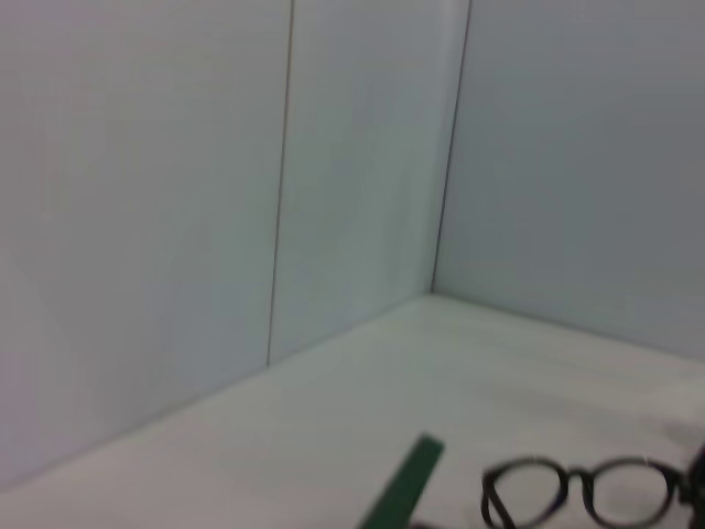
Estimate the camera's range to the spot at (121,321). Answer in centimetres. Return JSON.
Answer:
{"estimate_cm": 48.3}
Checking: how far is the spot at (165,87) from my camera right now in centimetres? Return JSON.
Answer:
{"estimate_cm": 46.3}
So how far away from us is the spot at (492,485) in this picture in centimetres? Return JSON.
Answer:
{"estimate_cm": 43.0}
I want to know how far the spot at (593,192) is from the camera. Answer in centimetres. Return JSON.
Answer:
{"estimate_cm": 83.8}
